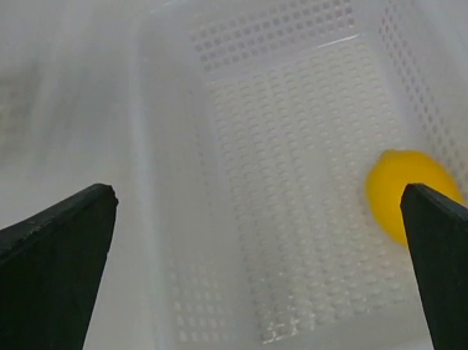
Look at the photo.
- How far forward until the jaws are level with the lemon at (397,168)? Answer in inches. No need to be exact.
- Around 6 in
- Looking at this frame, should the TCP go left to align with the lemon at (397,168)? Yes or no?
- No
